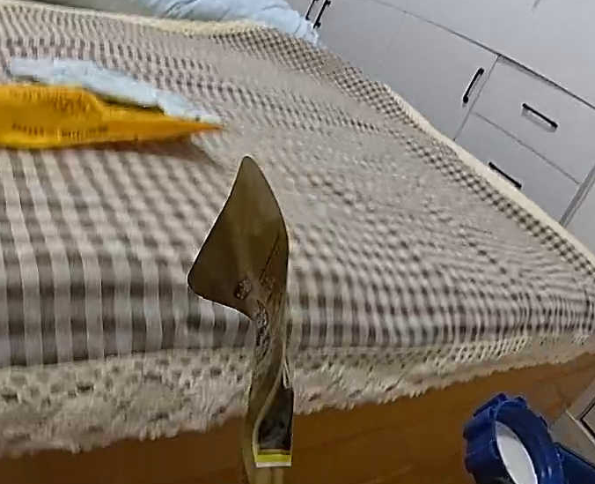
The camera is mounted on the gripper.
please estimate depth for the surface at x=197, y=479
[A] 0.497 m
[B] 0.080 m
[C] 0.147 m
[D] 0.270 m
D
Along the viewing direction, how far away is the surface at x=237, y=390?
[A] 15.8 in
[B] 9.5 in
B
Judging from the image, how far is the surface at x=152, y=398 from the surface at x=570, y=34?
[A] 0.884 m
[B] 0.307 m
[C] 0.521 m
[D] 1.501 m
D
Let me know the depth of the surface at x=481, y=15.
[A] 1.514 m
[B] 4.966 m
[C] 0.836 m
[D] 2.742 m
A
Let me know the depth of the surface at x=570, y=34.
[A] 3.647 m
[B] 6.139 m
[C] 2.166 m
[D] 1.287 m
D
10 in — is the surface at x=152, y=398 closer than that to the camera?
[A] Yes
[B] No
A
